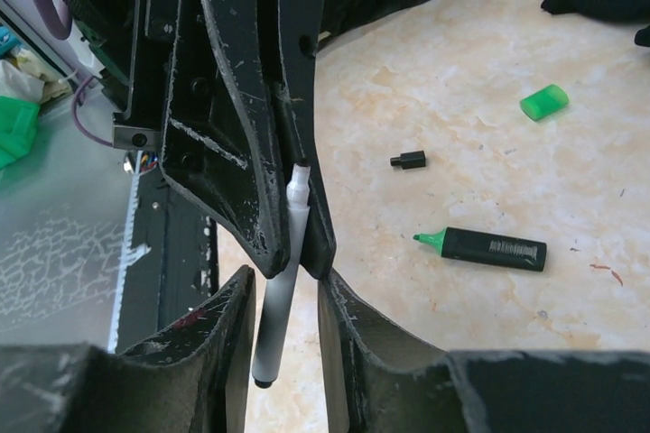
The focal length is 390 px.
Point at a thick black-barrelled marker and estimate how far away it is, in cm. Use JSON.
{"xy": [477, 247], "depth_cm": 30.8}
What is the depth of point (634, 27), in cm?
37.5
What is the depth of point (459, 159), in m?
0.374
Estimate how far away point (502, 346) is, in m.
0.278
